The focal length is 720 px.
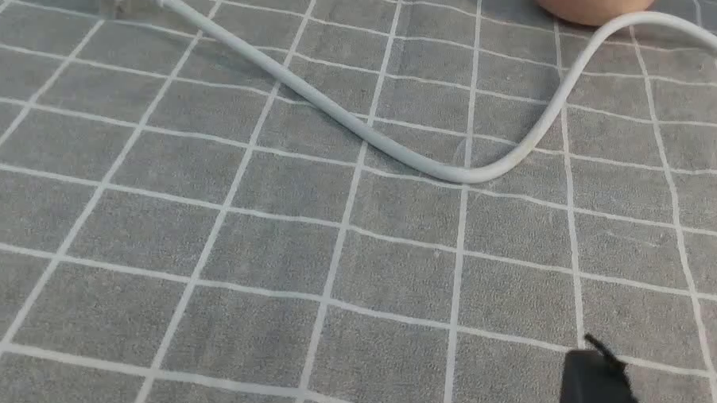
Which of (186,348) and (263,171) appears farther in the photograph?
(263,171)

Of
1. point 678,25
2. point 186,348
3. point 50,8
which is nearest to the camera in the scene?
point 186,348

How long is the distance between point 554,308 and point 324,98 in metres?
0.140

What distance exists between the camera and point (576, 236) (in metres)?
0.292

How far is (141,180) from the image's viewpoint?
0.279 meters

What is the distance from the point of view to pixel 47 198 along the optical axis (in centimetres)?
26.6

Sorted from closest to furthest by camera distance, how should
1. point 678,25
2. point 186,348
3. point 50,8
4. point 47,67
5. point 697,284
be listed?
point 186,348 → point 697,284 → point 47,67 → point 50,8 → point 678,25

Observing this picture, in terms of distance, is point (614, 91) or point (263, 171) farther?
point (614, 91)

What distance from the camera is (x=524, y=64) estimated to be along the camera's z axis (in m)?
0.387

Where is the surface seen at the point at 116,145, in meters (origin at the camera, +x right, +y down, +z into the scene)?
(-0.096, -0.022, 0.292)

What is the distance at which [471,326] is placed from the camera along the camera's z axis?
250 mm

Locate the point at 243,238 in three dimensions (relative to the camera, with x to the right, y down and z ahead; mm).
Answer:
(-42, 14, 265)

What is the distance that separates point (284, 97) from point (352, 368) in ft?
0.482

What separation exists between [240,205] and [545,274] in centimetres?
12.0

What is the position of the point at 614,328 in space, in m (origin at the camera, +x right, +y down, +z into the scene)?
(0.094, 0.047, 0.258)

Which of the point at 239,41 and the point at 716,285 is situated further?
the point at 239,41

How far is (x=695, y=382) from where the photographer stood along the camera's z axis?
0.246m

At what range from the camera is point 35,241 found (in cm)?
25.1

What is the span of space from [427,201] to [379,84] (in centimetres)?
8.3

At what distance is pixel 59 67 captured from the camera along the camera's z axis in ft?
1.062

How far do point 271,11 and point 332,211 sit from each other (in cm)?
15.1

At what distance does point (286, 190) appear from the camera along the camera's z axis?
287mm

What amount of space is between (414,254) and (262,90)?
11.5 centimetres
